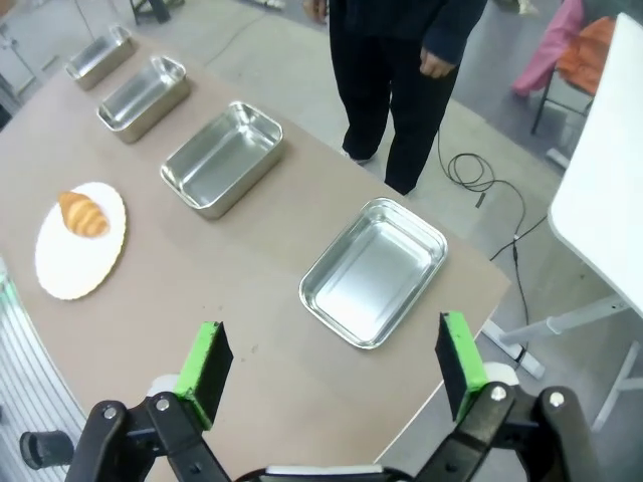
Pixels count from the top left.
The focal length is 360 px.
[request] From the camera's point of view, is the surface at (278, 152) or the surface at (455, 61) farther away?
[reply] The surface at (455, 61).
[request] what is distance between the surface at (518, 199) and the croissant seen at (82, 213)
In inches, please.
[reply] 65.0 inches.
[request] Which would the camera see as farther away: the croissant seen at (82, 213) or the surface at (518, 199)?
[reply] The surface at (518, 199).
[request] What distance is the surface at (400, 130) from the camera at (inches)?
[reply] 44.9 inches.
